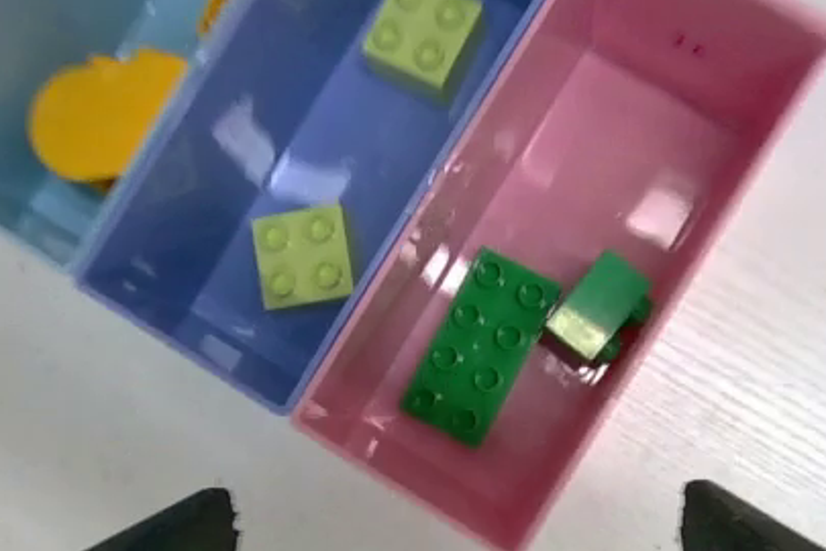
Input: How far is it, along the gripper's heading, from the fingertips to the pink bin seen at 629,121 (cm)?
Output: 17.5 centimeters
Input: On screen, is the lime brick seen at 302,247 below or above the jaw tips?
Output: above
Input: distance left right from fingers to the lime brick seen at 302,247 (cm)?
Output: left by 5.6 centimeters
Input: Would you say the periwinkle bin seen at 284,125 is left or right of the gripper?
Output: left
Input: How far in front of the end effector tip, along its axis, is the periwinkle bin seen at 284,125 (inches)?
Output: 6.8 inches
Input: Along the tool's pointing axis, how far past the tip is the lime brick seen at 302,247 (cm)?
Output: 13.2 centimeters
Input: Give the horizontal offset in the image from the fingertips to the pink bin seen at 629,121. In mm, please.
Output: right by 57 millimeters
